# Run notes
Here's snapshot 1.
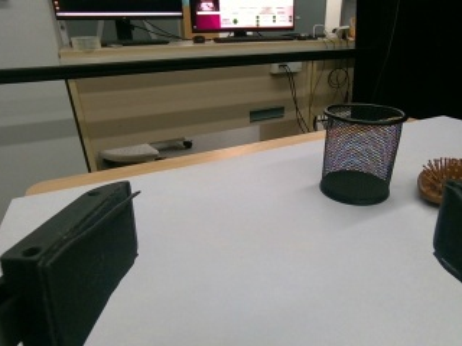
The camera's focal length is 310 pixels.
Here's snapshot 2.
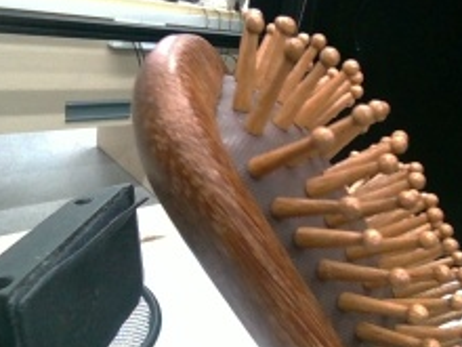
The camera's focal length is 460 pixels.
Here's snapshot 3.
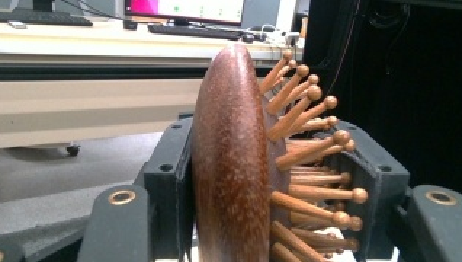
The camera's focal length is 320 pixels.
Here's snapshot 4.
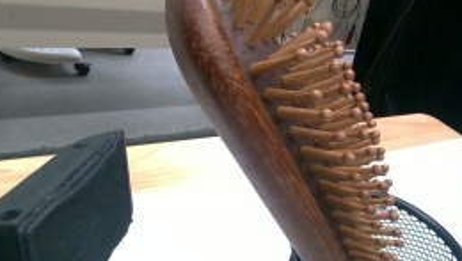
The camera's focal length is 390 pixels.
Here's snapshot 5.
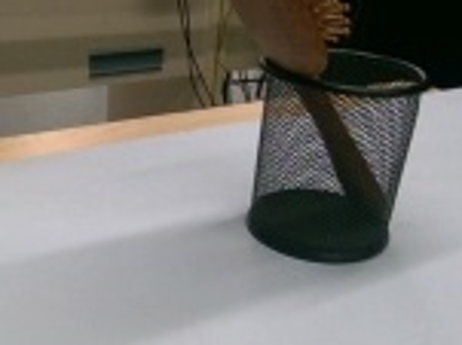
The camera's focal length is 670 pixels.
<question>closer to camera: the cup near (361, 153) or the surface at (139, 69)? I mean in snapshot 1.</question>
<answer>cup near (361, 153)</answer>
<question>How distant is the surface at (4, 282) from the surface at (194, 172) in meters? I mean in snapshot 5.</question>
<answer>0.183</answer>
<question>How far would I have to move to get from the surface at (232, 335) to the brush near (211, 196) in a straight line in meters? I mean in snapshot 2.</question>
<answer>0.344</answer>
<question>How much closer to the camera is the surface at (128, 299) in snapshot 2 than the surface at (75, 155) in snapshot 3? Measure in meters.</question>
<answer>1.633</answer>
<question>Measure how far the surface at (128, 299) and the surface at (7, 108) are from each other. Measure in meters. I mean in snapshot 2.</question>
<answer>1.428</answer>
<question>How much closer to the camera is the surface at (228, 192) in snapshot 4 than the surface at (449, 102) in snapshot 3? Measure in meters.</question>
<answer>0.802</answer>
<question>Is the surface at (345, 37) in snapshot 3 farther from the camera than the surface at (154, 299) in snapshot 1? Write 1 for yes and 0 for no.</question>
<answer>1</answer>
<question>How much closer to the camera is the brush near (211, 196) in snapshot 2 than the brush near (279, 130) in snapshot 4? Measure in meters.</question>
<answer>0.024</answer>
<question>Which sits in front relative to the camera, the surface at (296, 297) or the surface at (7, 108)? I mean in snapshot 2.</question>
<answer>surface at (296, 297)</answer>
